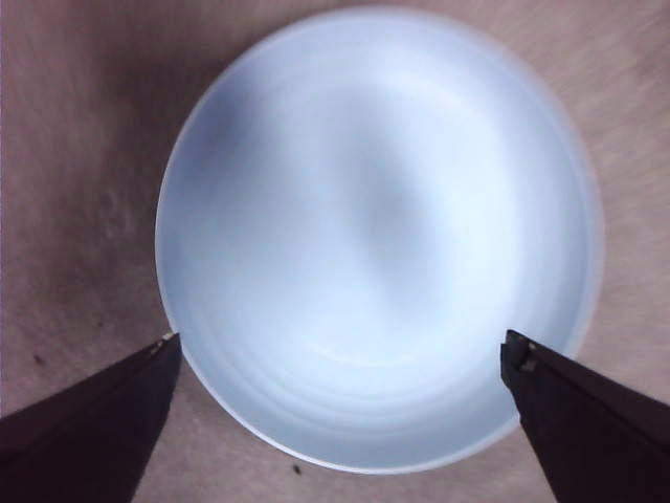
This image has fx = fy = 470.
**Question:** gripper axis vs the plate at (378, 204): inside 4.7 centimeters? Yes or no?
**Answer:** yes

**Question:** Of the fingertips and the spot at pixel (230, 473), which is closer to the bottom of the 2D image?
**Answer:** the spot at pixel (230, 473)

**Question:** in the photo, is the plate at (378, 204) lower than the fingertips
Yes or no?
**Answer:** no

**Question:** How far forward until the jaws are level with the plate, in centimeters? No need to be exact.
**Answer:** 11

